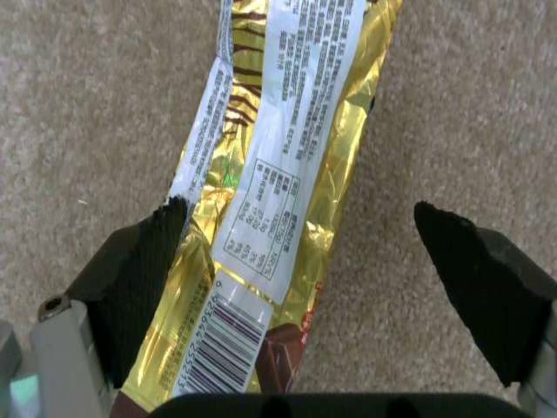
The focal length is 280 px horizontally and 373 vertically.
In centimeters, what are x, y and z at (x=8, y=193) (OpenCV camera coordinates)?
(-12.4, -0.6, 12.9)

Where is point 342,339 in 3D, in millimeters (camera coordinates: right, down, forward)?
(31, 48, 139)

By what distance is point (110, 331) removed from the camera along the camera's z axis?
0.073 meters

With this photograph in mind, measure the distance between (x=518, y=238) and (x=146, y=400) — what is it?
0.181 meters

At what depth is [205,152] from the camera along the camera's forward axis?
121 mm

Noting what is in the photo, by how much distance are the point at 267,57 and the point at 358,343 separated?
109mm

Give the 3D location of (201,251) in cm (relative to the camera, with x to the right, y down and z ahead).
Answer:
(-3.2, 1.3, 11.7)

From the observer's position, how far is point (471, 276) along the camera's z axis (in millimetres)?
92

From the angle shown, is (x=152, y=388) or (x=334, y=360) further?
(x=334, y=360)

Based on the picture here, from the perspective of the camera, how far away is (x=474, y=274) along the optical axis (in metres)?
0.091

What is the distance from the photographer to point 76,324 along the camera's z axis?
0.215 feet

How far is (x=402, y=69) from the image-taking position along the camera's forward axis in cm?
13.6

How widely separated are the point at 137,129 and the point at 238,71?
0.174 ft

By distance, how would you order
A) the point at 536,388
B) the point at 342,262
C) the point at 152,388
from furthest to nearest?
the point at 342,262 > the point at 152,388 > the point at 536,388

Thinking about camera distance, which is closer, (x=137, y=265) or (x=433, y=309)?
(x=137, y=265)

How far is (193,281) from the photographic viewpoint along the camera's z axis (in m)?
0.116

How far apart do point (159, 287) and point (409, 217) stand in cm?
11.5

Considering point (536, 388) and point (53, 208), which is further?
point (53, 208)

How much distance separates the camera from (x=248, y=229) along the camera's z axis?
0.118 metres

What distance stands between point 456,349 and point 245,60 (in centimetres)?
14.6

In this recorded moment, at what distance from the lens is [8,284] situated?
0.131 m

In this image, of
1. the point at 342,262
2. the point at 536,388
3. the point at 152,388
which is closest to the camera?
the point at 536,388

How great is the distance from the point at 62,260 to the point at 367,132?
0.151m
